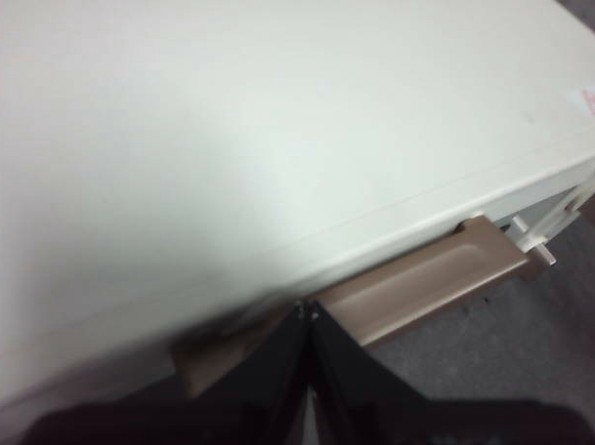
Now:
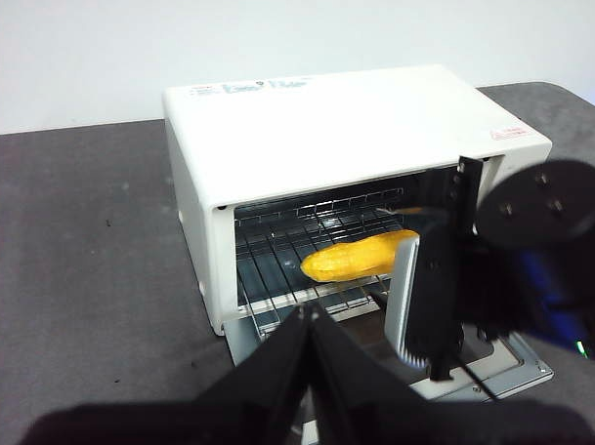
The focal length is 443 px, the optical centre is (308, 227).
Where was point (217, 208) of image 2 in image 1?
out of view
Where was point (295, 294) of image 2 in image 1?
hidden
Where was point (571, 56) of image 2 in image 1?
out of view
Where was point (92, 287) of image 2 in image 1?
out of view
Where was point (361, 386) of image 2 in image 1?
on the gripper
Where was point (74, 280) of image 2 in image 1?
out of view
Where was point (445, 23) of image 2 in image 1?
out of view
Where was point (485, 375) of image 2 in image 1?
out of view
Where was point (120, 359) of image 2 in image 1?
out of view
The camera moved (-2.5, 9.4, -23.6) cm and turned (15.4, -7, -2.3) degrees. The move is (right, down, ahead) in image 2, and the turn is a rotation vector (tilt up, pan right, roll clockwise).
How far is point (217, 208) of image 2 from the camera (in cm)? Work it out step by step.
Match in image 1: out of view, so can't triangulate
Depth by eye ≈ 34.0 cm
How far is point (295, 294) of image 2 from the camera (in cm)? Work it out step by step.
Match in image 1: hidden, so can't triangulate
Depth by eye ≈ 45.5 cm
